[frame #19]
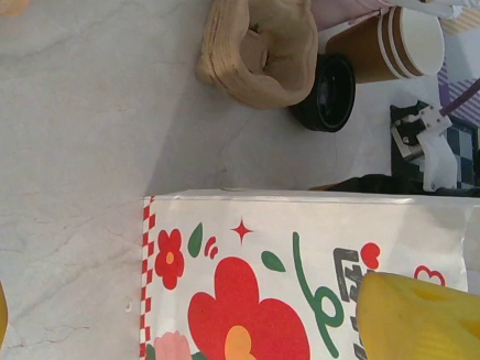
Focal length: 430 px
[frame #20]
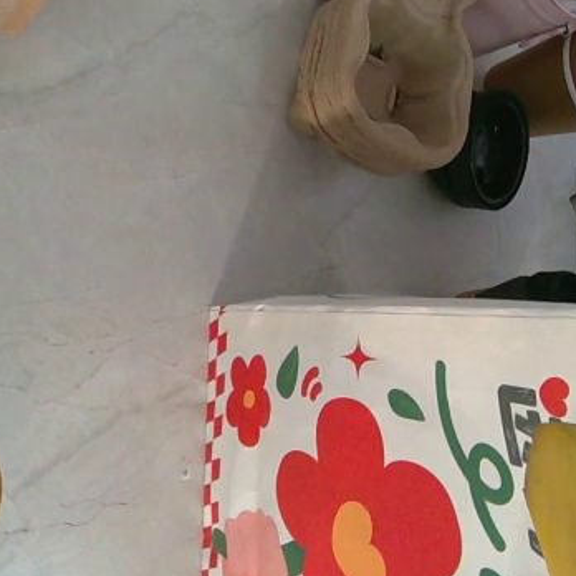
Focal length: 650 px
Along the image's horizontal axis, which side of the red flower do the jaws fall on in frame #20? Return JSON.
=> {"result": "left"}
